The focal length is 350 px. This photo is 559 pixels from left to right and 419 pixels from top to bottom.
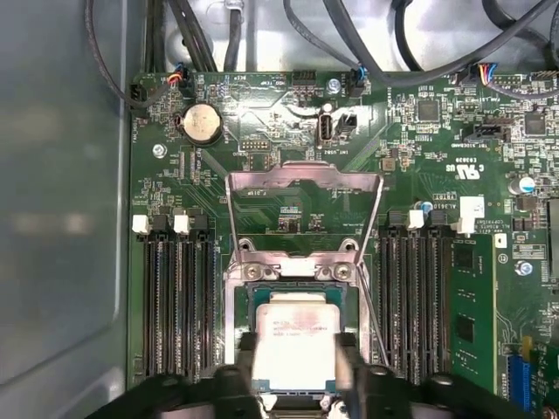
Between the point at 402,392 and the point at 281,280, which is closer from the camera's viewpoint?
the point at 402,392

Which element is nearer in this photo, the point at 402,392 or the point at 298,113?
the point at 402,392

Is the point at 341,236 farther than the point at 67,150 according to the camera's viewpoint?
Yes

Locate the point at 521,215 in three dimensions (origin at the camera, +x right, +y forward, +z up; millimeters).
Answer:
(131, 184, -1)

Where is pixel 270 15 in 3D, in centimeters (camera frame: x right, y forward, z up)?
(-0.4, 20.6, 11.9)

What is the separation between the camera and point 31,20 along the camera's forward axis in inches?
4.59

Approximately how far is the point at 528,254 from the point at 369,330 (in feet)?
0.31

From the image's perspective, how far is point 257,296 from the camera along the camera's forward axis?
178mm

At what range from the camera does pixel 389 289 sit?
18.1cm

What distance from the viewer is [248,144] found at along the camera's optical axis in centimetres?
18.7

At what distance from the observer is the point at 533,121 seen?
0.610 feet

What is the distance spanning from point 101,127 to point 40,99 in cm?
4.2

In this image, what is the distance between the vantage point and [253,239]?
18.5cm

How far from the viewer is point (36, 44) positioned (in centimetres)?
11.8

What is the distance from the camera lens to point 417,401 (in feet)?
0.34

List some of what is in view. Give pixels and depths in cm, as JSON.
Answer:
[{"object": "cpu cover", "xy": [305, 177], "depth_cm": 18.5}]

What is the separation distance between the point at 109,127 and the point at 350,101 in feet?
0.41

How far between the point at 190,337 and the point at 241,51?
165mm
